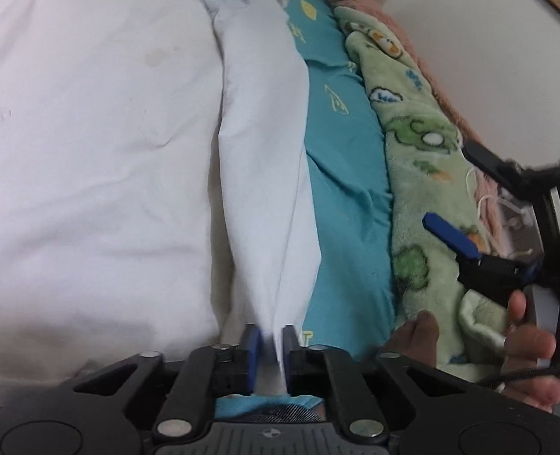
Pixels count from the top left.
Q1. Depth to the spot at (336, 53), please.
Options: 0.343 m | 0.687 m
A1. 0.687 m

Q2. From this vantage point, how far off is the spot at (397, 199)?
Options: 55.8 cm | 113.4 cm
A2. 55.8 cm

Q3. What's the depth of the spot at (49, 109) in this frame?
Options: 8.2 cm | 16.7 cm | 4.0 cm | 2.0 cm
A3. 16.7 cm

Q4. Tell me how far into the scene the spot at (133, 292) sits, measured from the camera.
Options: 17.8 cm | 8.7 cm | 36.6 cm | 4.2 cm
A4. 17.8 cm

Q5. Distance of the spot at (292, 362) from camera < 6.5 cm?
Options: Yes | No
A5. No

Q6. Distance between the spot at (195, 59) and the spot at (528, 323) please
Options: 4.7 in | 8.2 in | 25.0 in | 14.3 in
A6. 14.3 in

